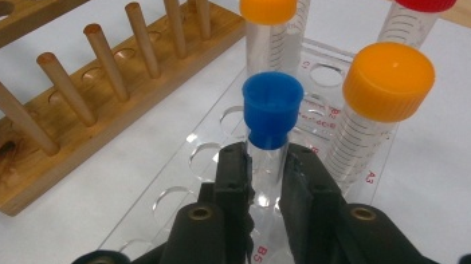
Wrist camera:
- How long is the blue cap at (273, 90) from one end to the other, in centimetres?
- around 1.9 centimetres
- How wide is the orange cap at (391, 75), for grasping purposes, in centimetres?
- 2.0 centimetres wide.
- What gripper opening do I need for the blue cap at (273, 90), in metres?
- About 0.012 metres across.
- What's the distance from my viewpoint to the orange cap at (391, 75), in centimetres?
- Its depth is about 7.4 centimetres.
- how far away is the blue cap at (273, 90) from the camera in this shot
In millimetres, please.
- 66 millimetres.
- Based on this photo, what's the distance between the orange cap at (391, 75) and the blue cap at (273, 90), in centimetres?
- Looks like 3.2 centimetres.
